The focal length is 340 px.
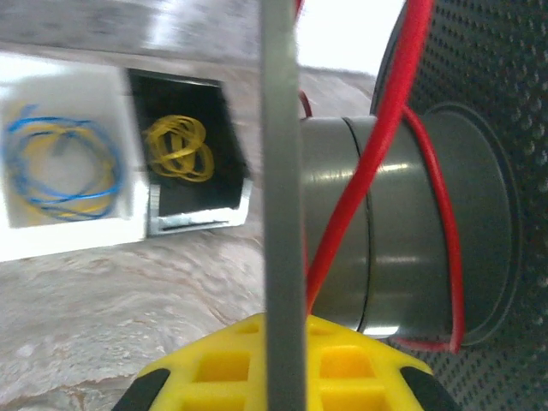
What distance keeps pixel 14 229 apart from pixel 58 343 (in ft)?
0.36

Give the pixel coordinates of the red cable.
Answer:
[390,137]

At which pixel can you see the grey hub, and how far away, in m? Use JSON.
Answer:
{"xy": [402, 240], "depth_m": 0.093}

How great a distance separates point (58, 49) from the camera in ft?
1.40

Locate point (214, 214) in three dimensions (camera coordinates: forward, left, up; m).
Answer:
(0.392, 0.074, -0.010)

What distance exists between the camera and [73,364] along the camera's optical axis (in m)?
0.30

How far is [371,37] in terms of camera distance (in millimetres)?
679

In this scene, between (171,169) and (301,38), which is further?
(301,38)

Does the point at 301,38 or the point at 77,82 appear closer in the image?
the point at 77,82

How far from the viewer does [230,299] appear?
40.5 cm

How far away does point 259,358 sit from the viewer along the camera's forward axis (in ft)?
0.22

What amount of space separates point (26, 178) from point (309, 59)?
20.96 inches

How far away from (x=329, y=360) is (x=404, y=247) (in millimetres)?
39

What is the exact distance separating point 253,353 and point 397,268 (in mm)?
47

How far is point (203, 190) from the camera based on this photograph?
17.17 inches

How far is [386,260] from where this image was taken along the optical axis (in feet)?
0.30

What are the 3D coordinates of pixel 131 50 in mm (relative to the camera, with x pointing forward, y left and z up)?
(483, 213, 225)

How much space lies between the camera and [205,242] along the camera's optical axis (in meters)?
0.42

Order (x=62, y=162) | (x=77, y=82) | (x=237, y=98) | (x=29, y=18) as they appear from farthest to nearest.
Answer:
(x=237, y=98) > (x=29, y=18) > (x=62, y=162) > (x=77, y=82)
